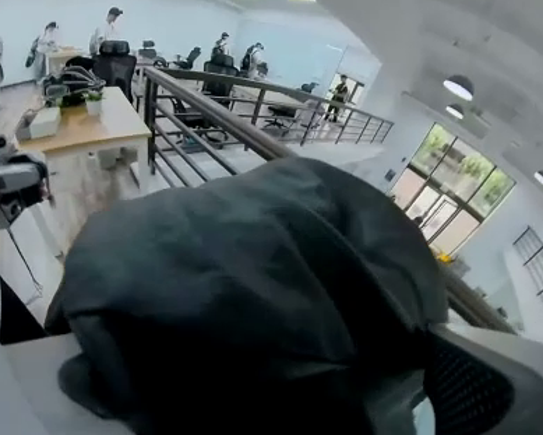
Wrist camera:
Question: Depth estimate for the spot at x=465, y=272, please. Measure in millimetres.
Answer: 6375

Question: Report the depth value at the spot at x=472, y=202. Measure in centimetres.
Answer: 565.7

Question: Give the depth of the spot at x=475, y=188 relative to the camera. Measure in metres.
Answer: 5.435

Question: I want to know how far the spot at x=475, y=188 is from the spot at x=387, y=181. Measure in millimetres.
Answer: 3258

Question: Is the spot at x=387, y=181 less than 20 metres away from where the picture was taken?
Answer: yep

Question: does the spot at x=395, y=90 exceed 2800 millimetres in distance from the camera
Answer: yep

